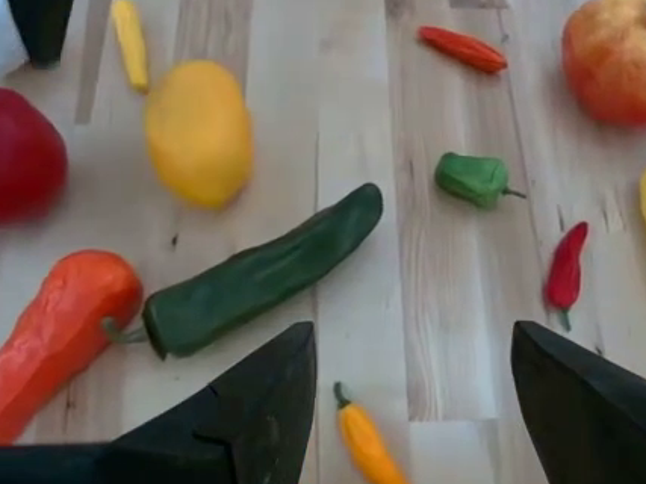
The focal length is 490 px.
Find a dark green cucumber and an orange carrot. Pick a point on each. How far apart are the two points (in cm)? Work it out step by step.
Dark green cucumber: at (217, 301), depth ≈ 22.2 cm
Orange carrot: at (459, 46), depth ≈ 30.5 cm
Difference in the image plane ≈ 19.7 cm
Depth difference = 30.5 - 22.2 = 8.3 cm
Distance = √(difference in the image plane² + depth difference²) = √(19.7² + 8.3²) = 21.4 cm
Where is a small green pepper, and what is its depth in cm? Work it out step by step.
Position in the image: (469, 176)
Edges: (434, 176), (508, 185)
Span in pixels = √((508 - 434)² + (185 - 176)²) = 75 px
Actual span ≈ 4.0 cm
Distance from the camera = focal length · actual span / span in pixels = 490 · 4.0 / 75 = 26.1 cm
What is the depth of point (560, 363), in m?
0.084
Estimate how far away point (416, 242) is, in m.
0.270
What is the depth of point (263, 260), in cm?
23.2
